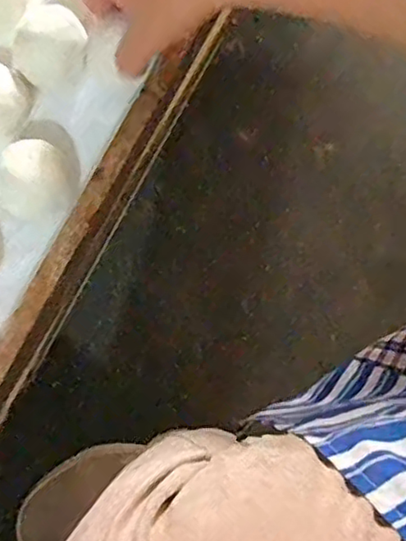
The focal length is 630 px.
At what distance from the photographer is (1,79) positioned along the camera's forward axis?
1.424ft

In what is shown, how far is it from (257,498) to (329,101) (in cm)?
59.1

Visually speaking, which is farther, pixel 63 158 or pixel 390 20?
pixel 63 158

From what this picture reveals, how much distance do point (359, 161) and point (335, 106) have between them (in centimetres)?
6.9

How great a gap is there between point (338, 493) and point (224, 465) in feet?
0.146

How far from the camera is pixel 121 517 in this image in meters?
0.228

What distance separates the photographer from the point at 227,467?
0.253 metres

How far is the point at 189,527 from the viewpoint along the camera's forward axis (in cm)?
21.2

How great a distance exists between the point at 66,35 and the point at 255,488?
336 mm

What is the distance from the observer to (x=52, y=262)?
1.288ft

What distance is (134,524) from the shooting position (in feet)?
0.717

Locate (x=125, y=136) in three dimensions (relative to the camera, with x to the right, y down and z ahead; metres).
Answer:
(-0.052, -0.090, 0.414)

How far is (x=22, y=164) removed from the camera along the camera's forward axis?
16.53 inches

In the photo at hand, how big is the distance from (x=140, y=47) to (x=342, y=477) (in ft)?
0.950

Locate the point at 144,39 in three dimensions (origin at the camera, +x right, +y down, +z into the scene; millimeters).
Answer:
(-38, -149, 400)

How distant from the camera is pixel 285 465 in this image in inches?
10.08

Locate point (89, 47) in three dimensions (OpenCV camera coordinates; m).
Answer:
(-0.081, -0.159, 0.438)

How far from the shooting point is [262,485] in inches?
9.33

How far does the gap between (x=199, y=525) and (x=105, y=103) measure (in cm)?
33.7

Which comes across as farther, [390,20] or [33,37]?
[33,37]
